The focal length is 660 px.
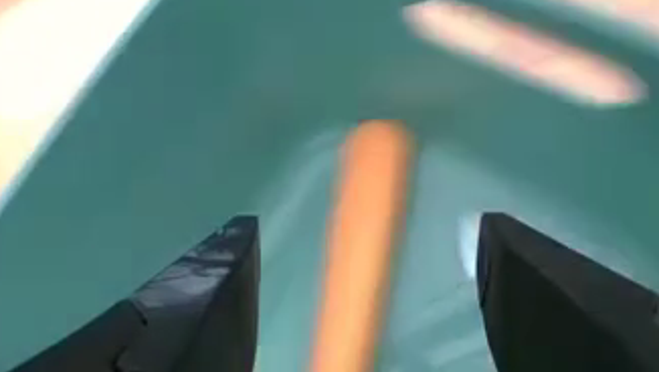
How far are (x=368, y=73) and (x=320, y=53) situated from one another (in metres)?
0.014

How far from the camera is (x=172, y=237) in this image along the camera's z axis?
17.9cm

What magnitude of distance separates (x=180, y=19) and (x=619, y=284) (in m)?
0.106

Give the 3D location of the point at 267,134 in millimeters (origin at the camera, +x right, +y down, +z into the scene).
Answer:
(-18, -15, 188)

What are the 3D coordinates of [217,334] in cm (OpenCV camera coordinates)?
(-1.3, 1.7, 7.7)

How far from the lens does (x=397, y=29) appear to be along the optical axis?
0.490 ft

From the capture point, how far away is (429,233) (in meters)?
0.186

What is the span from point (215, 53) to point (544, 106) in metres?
0.077

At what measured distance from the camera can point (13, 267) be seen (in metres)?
0.144

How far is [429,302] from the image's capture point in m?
0.181

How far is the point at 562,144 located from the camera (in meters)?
0.153

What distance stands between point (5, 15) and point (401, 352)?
0.713ft

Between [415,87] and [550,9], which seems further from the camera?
[415,87]

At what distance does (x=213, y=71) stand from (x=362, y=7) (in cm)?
4.1

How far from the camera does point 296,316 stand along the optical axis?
0.620 ft

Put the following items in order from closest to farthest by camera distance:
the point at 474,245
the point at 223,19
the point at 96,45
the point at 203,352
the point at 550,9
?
the point at 203,352
the point at 550,9
the point at 223,19
the point at 474,245
the point at 96,45

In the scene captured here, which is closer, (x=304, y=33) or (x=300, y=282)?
(x=304, y=33)

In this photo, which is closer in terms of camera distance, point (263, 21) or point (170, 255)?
point (263, 21)

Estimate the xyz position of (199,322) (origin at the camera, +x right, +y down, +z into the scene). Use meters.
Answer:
(-0.014, 0.014, 0.069)

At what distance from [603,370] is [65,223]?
12.0cm

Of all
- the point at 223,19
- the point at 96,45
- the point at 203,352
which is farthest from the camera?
the point at 96,45

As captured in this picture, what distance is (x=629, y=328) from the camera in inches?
2.71

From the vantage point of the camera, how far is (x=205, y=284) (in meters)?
0.078
